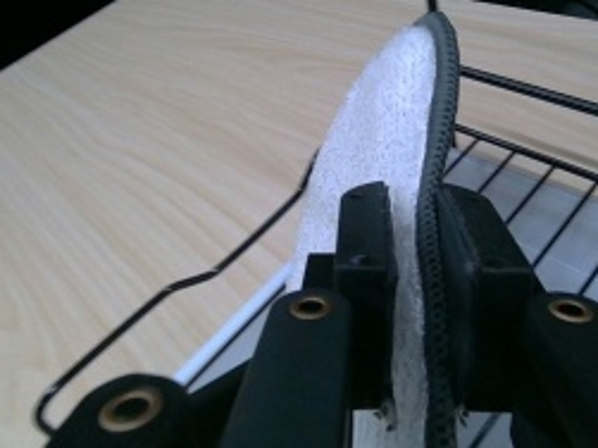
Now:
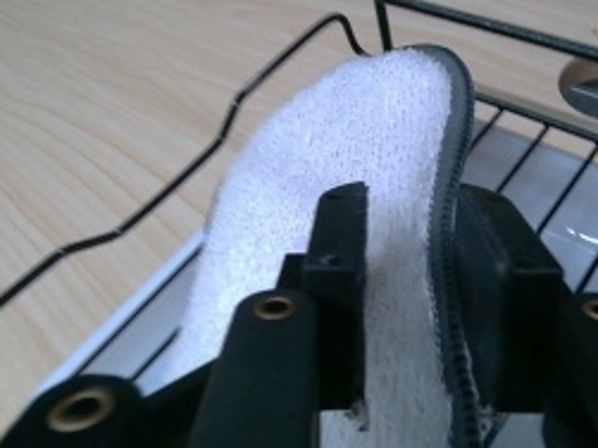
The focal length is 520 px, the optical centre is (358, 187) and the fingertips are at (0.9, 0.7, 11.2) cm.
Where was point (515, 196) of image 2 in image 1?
[567, 247]
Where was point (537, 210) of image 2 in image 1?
[588, 260]
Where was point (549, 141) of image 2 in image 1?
out of view
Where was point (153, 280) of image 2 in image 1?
[237, 317]
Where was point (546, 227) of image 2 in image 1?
[597, 276]
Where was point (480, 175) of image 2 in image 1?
[533, 224]
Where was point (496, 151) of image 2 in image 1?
[549, 204]
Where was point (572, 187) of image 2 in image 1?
out of view
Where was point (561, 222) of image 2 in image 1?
out of view
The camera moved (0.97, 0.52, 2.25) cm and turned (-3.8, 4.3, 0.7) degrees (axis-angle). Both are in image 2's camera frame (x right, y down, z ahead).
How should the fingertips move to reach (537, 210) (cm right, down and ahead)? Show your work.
In image 1: (588, 260)
Lens distortion: small
Corrected for the turn = (588, 260) rotated by (3.8, -4.3, -0.7) degrees = (542, 221)
Disparity in y = 221 - 210 = 11 px
Pixels from centre = 221 - 187 = 34 px
Depth = (focal length * move down - pixels from centre * move ahead) / disparity = (520 * 0.52 - 34 * 2.25) / 11 = (270.4 - 76.5) / 11 = 193.9 / 11 = 17.6 cm
Right of the camera = (x - centre x) * depth / focal length = (537 - 358) * 17.6 / 520 = 6.1 cm
Down from the camera = (y - centre y) * depth / focal length = (210 - 187) * 17.6 / 520 = 0.8 cm
From the fingertips = (right, down, depth) - fingertips = (6.1, 0.8, 17.6) - (0.9, 0.7, 11.2) = (5.2, 0.1, 6.4) cm
Between the fingers? no
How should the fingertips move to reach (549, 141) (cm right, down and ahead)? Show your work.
In image 1: out of view, so can't triangulate
Depth by eye: about 19.7 cm
Right of the camera = (x - centre x) * depth / focal length = (549 - 358) * 19.7 / 520 = 7.2 cm
Down from the camera = (y - centre y) * depth / focal length = (141 - 187) * 19.7 / 520 = -1.7 cm
From the fingertips = (right, down, depth) - fingertips = (7.2, -1.7, 19.7) - (0.9, 0.7, 11.2) = (6.3, -2.4, 8.5) cm
Between the fingers? no
